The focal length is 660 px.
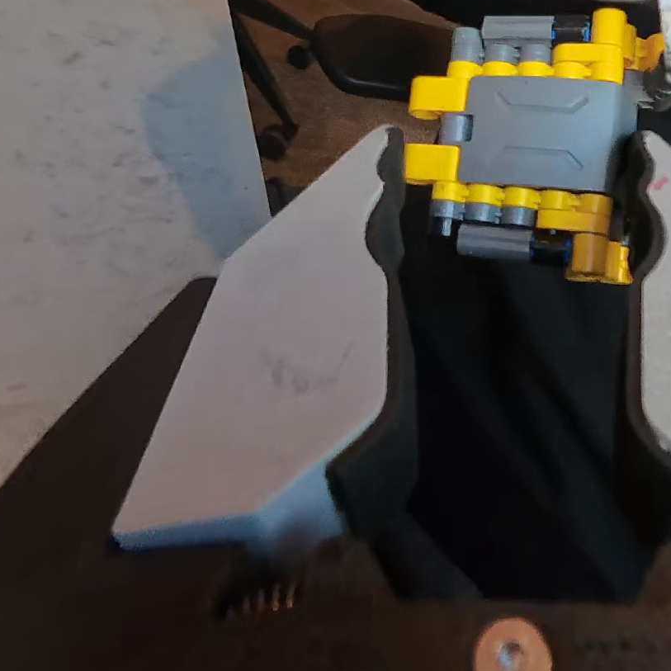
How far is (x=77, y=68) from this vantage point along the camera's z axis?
245mm

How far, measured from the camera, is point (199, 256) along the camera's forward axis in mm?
217

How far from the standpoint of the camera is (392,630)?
0.058 metres

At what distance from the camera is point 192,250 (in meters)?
0.217

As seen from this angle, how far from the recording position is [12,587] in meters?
0.073

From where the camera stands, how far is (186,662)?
61 millimetres

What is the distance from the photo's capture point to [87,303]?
0.635 feet

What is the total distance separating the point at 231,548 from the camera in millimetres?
72
